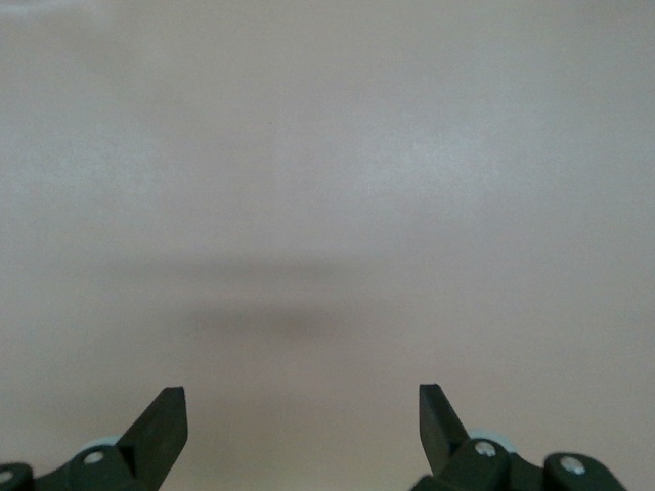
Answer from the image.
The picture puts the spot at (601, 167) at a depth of 57.4 centimeters.
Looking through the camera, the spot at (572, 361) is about 60.7 centimeters away.
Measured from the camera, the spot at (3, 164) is 64.8 centimeters away.
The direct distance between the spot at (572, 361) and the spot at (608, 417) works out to 10.7 centimeters.
